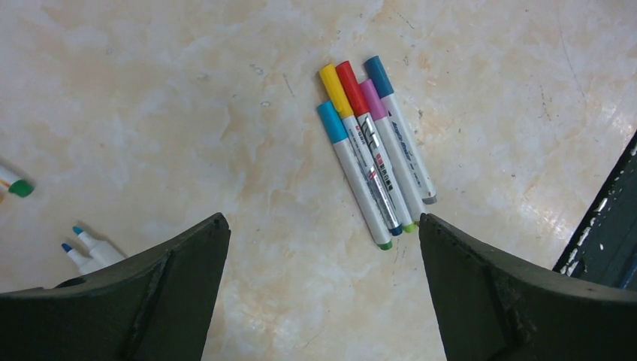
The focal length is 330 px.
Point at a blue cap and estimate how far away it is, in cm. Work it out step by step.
Pixel: (375, 68)
Edge pixels: (369, 58), (387, 95)
Size in the image = sqrt((387 - 369)^2 + (95 - 58)^2) = 41 px
Actual size ≈ 3.0 cm
Distance = focal length * actual size / size in the image = 330 * 3.0 / 41 = 24.1 cm
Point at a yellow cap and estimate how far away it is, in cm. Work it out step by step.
Pixel: (328, 71)
Edge pixels: (325, 66), (346, 117)
Size in the image = sqrt((346 - 325)^2 + (117 - 66)^2) = 55 px
Actual size ≈ 3.9 cm
Distance = focal length * actual size / size in the image = 330 * 3.9 / 55 = 23.4 cm
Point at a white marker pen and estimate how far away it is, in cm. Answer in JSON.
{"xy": [410, 191], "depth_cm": 25.2}
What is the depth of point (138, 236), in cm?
22.8
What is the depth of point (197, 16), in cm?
22.6
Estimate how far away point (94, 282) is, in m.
0.073
